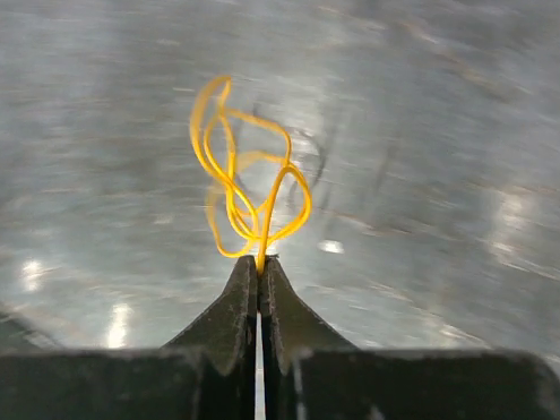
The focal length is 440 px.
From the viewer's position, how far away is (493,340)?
0.636ft

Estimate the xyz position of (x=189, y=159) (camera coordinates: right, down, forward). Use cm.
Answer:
(-4.9, -2.7, 23.7)

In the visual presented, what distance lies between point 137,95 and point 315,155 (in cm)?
10.8

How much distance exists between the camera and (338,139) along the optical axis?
0.673ft

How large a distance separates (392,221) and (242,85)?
97 mm

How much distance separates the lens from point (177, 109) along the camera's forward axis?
0.235 metres

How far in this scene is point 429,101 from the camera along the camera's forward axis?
188 mm

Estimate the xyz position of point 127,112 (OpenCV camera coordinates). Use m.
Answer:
(-0.087, -0.055, 0.248)

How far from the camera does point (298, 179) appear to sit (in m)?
0.213

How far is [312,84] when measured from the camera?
205 mm

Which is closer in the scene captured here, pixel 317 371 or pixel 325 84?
pixel 317 371

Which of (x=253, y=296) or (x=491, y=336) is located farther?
(x=491, y=336)

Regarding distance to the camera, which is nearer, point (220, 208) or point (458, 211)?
point (458, 211)

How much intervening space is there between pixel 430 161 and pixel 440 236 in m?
0.033

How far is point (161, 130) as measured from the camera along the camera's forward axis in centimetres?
24.1

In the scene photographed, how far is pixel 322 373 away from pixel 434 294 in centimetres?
18.2

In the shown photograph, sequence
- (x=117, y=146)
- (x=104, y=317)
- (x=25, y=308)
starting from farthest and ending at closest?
1. (x=25, y=308)
2. (x=104, y=317)
3. (x=117, y=146)

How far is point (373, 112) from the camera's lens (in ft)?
0.647

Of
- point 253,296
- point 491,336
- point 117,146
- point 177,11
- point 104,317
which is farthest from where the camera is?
point 104,317

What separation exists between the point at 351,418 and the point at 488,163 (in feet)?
0.577

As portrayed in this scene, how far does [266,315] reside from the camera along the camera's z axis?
9.5 centimetres

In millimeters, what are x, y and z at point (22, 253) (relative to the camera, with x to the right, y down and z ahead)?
(-180, 30, 301)

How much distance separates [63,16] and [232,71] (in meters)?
0.117
